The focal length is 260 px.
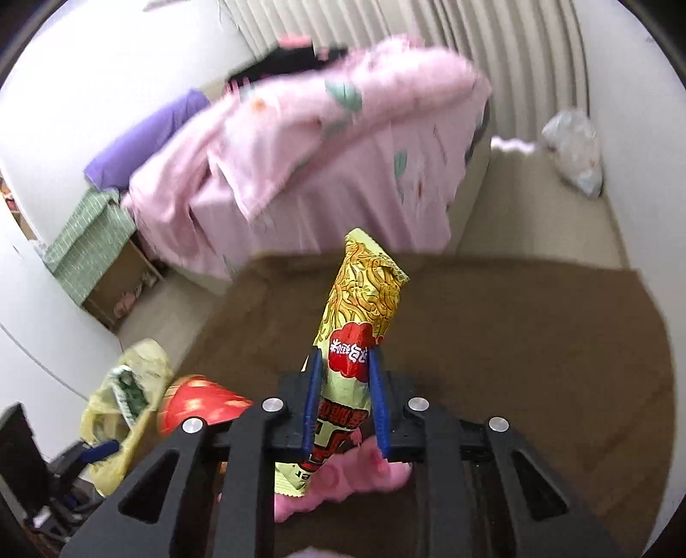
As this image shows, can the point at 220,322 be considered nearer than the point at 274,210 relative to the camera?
Yes

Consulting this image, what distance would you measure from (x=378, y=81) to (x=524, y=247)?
86.4 cm

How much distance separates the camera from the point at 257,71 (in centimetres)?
47.4

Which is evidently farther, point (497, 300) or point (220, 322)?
point (220, 322)

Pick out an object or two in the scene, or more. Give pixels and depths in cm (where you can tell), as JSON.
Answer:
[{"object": "yellow-green noodle wrapper", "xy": [365, 296], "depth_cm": 12.0}, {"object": "green-covered box", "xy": [99, 258]}]

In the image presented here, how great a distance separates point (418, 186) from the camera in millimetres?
408

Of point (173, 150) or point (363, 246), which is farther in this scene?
point (173, 150)

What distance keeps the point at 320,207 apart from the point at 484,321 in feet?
0.730

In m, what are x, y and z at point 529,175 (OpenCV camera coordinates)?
(1.043, -0.635, 1.123)

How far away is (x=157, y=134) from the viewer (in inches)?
53.27

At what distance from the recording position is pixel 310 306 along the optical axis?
0.246 meters

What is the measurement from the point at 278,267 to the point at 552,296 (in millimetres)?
280

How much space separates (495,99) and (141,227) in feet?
6.551

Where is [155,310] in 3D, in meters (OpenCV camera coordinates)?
(-1.184, 0.136, 1.358)

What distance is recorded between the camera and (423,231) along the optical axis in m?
0.451

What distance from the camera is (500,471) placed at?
0.046m

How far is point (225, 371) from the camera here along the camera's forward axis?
0.227m

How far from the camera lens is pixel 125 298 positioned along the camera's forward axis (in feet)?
5.004
